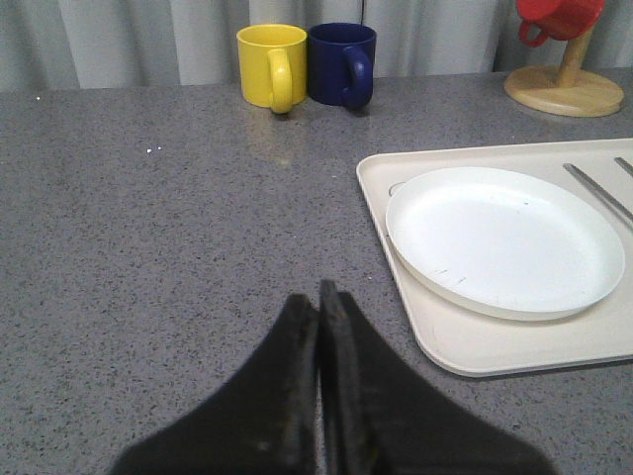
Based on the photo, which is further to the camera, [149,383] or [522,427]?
[149,383]

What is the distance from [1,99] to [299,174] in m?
0.433

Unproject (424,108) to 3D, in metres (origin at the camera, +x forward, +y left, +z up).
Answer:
(0.626, -0.138, 0.138)

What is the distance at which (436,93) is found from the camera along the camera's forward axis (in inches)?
26.12

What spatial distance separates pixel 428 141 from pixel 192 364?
14.46 inches

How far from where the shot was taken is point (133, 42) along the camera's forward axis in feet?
2.165

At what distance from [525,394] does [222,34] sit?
56.5 cm

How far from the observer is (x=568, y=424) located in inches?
11.19

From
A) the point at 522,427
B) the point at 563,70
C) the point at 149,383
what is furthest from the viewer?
the point at 563,70

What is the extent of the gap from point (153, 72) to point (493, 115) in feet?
1.525

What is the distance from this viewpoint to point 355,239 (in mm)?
416

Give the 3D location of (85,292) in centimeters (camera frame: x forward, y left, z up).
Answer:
(36.6, 17.4, -5.8)

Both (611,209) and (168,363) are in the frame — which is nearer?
(168,363)

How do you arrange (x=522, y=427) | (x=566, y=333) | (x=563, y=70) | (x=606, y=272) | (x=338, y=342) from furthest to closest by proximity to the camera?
(x=563, y=70) → (x=606, y=272) → (x=566, y=333) → (x=522, y=427) → (x=338, y=342)

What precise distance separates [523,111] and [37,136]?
587 millimetres

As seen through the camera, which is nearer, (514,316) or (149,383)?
(149,383)

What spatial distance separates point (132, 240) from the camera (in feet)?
1.354

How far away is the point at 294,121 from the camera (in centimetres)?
59.6

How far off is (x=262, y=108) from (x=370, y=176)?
20.5 centimetres

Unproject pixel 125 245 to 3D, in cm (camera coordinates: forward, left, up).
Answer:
(40.8, 16.1, -2.5)

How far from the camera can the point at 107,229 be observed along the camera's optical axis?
1.393 ft

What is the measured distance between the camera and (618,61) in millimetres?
743

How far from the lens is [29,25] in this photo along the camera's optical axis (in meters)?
0.638
